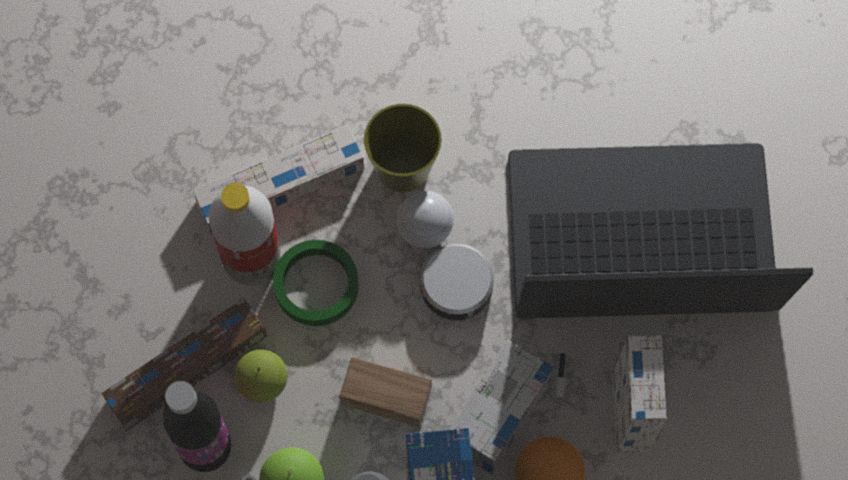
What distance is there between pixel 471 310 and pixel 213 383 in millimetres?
307

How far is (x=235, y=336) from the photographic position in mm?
2107

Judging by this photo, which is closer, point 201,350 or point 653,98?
point 201,350

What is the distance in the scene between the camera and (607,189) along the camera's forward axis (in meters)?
2.19

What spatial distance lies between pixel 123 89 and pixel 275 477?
533 millimetres

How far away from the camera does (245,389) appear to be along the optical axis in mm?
2080

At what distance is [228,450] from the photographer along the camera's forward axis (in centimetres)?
208.5

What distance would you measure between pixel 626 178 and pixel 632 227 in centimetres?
6.2

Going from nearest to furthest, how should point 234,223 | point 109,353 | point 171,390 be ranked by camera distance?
point 171,390, point 234,223, point 109,353

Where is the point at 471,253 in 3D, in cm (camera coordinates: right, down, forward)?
(5.5, 1.6, 214.3)

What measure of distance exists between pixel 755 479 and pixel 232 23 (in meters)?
0.83

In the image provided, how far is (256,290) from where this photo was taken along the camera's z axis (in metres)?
2.17

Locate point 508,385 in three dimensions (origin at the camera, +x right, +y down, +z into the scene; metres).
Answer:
(0.093, 0.161, 2.050)

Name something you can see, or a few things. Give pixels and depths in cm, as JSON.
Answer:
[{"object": "bottle", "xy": [245, 234], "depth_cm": 202.1}, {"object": "box", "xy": [292, 170], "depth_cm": 217.3}]

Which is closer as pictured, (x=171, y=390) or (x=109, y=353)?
(x=171, y=390)

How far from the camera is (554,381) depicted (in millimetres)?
2130

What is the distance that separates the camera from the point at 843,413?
2118 mm

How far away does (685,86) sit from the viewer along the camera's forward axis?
2.25 m
